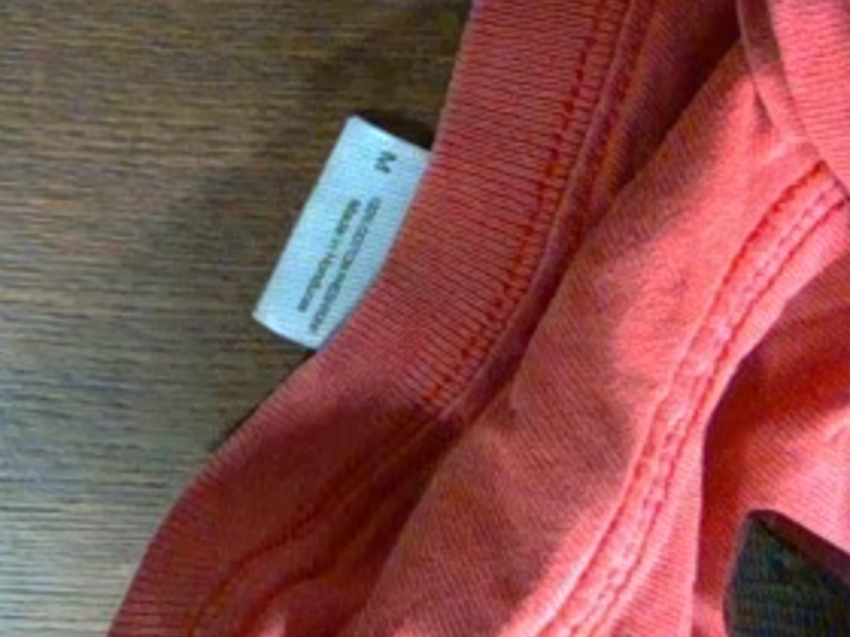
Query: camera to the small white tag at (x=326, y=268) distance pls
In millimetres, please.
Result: 141 mm
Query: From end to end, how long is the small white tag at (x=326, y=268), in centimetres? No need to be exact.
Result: 3 cm
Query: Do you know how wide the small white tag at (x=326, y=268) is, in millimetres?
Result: 13 mm
